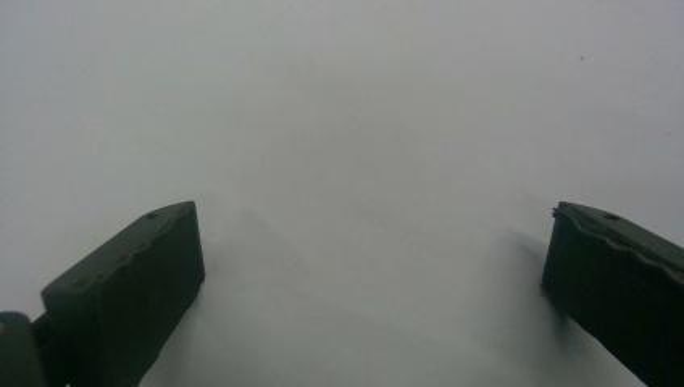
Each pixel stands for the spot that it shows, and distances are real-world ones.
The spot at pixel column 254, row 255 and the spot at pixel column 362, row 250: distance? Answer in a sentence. Going straight from the spot at pixel column 254, row 255 to the spot at pixel column 362, row 250 covers 0.031 metres.
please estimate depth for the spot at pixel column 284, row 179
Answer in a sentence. Measured from the camera, the spot at pixel column 284, row 179 is 0.111 metres away.
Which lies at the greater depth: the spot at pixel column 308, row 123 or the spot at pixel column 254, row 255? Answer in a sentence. Between the spot at pixel column 308, row 123 and the spot at pixel column 254, row 255, the one lying at greater depth is the spot at pixel column 308, row 123.
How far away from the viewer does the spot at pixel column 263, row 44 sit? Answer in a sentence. The z-distance from the camera to the spot at pixel column 263, row 44 is 0.139 metres.
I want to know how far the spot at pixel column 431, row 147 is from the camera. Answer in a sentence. Relative to the camera, the spot at pixel column 431, row 147 sits at a depth of 0.116 metres.
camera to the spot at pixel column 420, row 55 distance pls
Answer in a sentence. Along the camera's viewing axis, the spot at pixel column 420, row 55 is 0.135 metres out.
